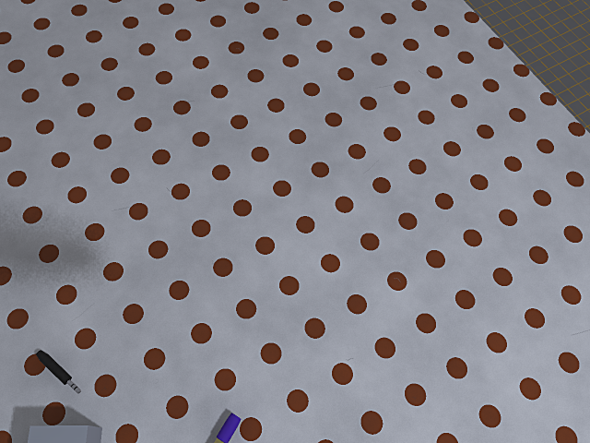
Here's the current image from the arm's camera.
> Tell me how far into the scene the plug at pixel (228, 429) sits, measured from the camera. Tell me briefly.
Roughly 401 millimetres from the viewpoint.
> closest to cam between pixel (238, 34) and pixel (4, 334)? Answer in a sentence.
Pretty sure it's pixel (4, 334).
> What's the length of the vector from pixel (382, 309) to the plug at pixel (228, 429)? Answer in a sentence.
It comes to 166 millimetres.
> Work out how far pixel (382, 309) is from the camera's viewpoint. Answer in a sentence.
That's 465 millimetres.
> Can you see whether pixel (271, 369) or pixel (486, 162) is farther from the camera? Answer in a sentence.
I think pixel (486, 162).
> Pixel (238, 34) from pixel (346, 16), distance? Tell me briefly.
roughly 127 millimetres
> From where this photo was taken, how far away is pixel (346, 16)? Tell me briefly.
Maybe 604 millimetres.
